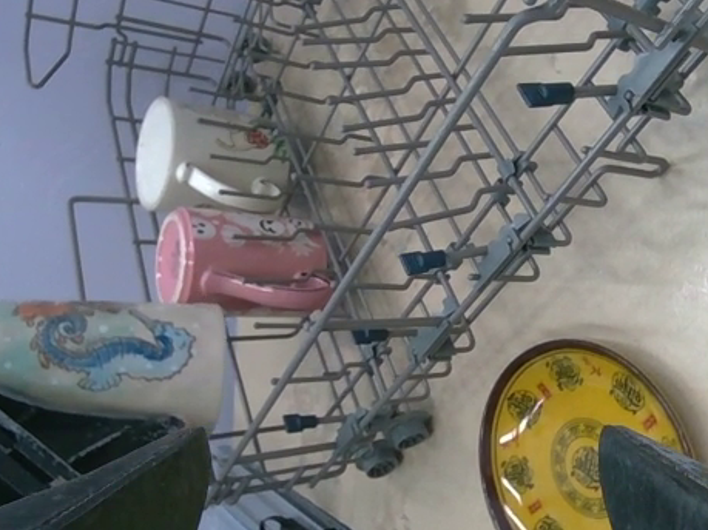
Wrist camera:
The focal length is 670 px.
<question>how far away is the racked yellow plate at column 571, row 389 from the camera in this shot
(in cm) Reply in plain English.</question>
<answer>Depth: 39.0 cm.</answer>
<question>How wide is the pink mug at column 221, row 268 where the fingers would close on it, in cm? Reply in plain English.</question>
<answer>8.1 cm wide.</answer>
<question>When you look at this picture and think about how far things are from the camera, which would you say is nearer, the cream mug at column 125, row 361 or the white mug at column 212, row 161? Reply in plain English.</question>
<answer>The cream mug is in front.</answer>
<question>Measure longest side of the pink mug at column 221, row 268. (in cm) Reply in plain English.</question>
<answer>It's 13.7 cm long.</answer>
